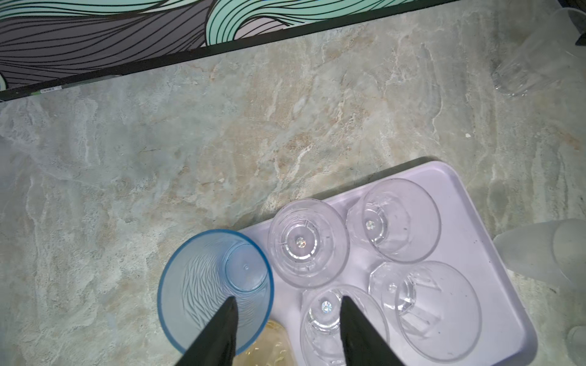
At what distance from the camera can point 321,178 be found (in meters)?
0.319

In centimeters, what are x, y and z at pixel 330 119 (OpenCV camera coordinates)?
(6.9, -10.7, 34.2)

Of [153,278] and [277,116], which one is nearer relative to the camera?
[153,278]

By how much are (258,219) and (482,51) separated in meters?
0.499

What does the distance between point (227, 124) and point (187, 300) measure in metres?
0.246

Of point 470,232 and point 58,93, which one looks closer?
point 470,232

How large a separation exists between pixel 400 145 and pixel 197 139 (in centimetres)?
32.8

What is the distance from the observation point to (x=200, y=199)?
0.307 metres

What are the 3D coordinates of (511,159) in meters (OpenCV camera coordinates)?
(0.362, -0.044, 0.335)

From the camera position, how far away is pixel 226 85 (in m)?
0.350

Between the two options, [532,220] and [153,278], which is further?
[532,220]

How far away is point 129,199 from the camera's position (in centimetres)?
30.4

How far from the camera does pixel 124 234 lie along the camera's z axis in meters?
0.293

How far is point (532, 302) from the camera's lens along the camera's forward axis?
0.945 feet

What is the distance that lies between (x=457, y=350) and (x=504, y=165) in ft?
0.966

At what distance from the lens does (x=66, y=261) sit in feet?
0.929

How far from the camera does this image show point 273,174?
319mm
